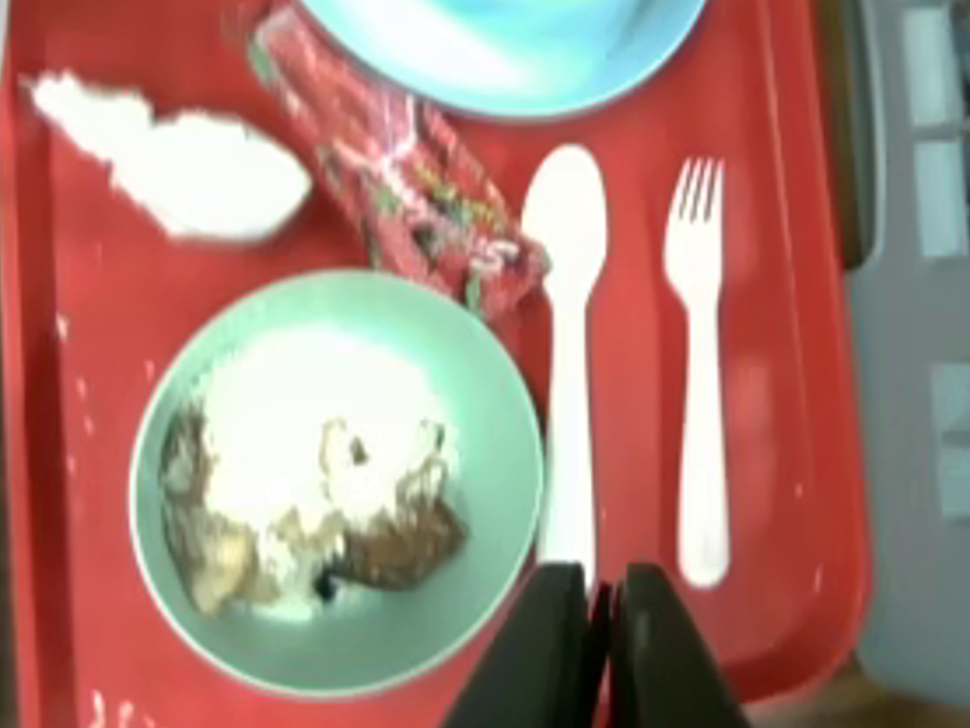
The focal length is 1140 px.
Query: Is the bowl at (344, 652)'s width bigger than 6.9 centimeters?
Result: Yep.
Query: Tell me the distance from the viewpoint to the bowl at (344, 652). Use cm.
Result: 34.4
